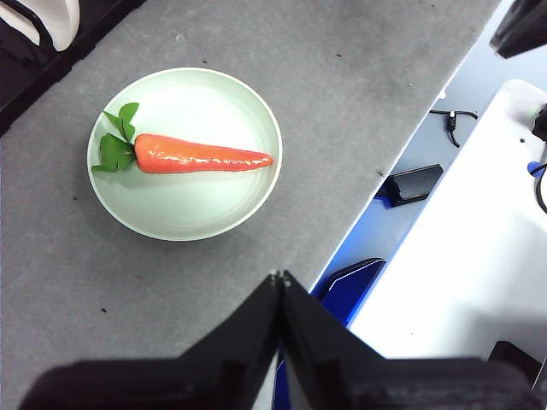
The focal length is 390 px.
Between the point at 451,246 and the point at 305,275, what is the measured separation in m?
0.158

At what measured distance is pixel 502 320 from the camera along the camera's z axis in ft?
1.286

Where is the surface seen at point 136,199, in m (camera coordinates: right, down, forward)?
(-0.153, -0.007, 0.414)

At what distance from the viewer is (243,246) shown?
0.406 metres

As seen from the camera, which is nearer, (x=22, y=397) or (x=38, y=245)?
(x=22, y=397)

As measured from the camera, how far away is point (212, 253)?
1.317 ft

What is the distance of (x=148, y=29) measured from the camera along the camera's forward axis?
48.6 centimetres

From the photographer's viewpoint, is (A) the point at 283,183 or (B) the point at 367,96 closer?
(A) the point at 283,183

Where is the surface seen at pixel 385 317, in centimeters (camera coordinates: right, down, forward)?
(10.3, 11.0, 38.3)

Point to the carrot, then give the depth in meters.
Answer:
(201, 155), 0.410 meters

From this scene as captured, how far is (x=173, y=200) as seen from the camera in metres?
0.415

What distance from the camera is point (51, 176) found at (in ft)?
1.370

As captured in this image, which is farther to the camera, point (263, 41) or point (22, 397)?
point (263, 41)

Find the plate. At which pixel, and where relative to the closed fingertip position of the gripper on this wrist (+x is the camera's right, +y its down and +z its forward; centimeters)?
(201, 206), offset (-8.4, -2.6, 28.1)

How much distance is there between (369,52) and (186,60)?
0.229 m

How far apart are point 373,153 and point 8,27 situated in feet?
1.468

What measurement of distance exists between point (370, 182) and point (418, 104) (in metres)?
0.123

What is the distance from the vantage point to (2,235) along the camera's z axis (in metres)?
0.395

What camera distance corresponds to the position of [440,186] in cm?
43.4
